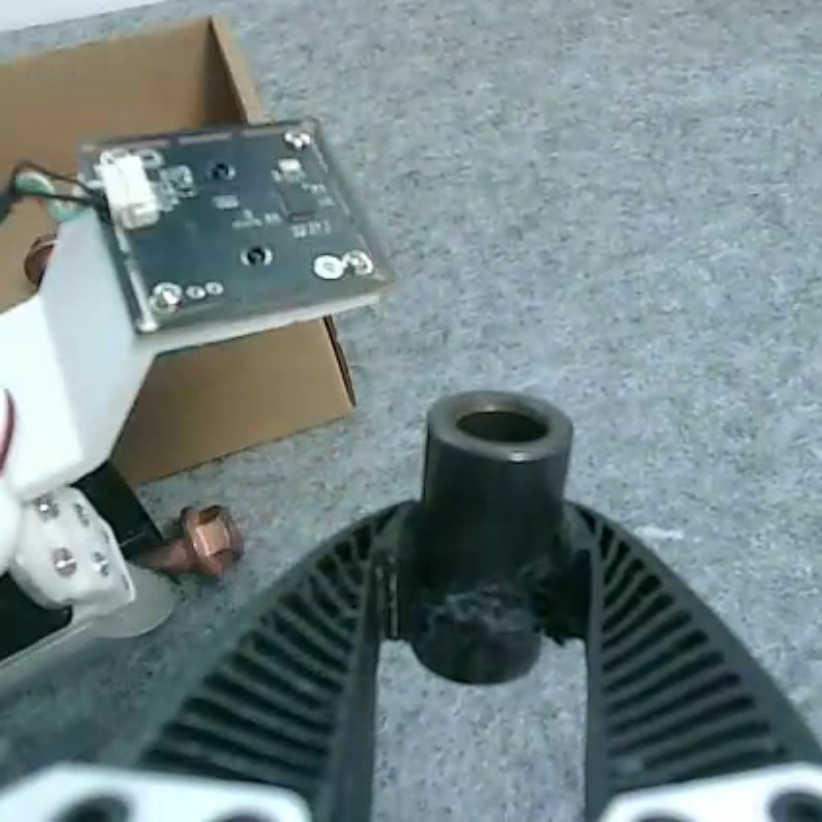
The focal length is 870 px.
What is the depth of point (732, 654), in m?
0.092
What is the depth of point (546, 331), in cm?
28.3
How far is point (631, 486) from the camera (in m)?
0.246
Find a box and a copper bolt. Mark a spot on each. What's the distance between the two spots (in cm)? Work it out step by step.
Box: pixel (225, 397), depth ≈ 23.6 cm
Copper bolt: pixel (207, 546), depth ≈ 22.3 cm
Offset across the image ≈ 3.7 cm
Depth offset = 23.6 − 22.3 = 1.3 cm
Total distance = √(offset across the image² + depth offset²) = √(3.7² + 1.3²) = 3.9 cm
